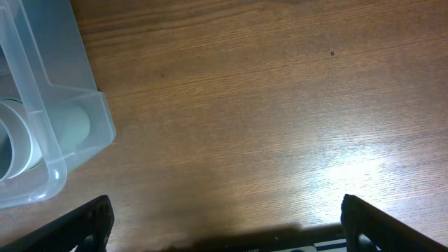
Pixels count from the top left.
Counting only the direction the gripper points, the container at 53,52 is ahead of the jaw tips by 23 centimetres.
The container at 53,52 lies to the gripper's left.
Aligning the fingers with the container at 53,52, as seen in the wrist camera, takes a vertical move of 4 centimetres up.
